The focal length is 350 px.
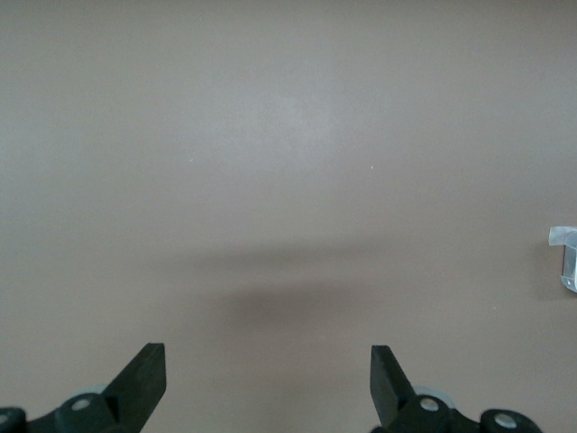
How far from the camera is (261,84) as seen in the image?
20.43 inches

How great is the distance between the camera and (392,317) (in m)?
0.570

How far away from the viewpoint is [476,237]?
55.7 centimetres

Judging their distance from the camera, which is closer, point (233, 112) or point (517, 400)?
point (233, 112)

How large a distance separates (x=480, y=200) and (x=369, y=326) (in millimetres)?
267

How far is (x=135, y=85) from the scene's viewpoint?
51.5 centimetres

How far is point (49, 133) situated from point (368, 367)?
0.622 m

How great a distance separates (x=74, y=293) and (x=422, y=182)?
22.74 inches

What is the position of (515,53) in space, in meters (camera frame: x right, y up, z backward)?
(0.338, 0.251, -0.522)

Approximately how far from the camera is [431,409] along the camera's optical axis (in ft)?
0.331

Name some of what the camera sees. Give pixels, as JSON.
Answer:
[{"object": "box", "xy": [565, 258]}]

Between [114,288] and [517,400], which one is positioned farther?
[517,400]

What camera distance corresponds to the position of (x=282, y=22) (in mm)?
509

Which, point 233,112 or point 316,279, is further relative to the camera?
point 316,279

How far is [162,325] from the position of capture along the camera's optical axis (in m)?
0.563

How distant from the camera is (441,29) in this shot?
0.515 metres

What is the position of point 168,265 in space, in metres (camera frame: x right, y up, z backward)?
(-0.194, -0.071, -0.551)

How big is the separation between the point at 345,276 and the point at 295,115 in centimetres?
26.3
